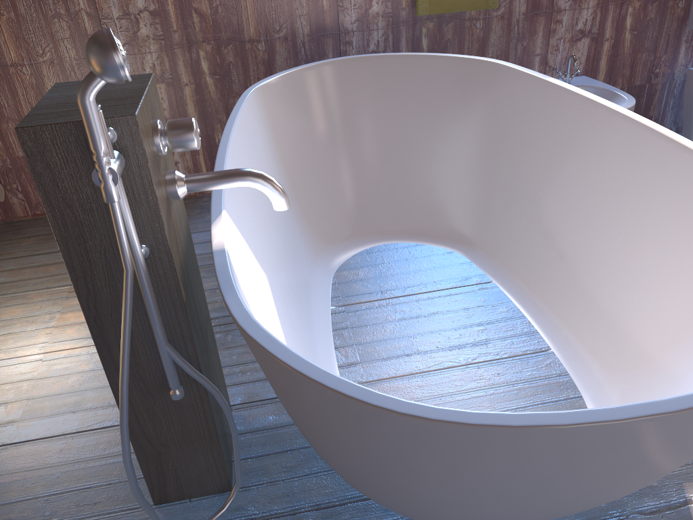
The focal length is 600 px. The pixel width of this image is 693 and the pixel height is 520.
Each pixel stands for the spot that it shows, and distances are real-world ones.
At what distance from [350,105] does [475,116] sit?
1.65 feet

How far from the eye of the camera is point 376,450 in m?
0.93

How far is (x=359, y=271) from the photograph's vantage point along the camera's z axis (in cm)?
227

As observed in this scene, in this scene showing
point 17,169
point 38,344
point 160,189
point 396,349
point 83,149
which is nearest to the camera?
point 83,149

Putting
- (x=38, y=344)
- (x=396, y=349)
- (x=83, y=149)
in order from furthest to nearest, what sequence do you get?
(x=38, y=344) → (x=396, y=349) → (x=83, y=149)

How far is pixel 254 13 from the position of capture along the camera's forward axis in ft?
8.45

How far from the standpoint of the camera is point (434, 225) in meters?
2.44

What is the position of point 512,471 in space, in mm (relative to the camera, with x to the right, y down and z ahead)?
(244, 311, 882)

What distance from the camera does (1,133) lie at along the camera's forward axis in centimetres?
267

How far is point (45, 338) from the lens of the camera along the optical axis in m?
2.04

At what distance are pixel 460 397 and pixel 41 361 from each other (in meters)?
1.34

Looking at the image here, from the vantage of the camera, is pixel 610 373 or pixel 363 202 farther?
pixel 363 202

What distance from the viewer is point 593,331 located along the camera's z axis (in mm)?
1757

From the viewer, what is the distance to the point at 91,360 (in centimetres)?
193

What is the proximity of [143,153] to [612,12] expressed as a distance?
2.61m

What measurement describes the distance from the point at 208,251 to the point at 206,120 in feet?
2.27

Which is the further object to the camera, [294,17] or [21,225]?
[21,225]

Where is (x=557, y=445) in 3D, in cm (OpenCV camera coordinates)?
(28, 25, 80)

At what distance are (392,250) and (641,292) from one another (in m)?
1.00

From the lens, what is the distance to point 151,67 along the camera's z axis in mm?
2624

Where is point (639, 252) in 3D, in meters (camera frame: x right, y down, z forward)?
(0.79, -0.02, 1.61)

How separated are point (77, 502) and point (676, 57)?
3.19m

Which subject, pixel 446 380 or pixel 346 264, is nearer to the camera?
pixel 446 380
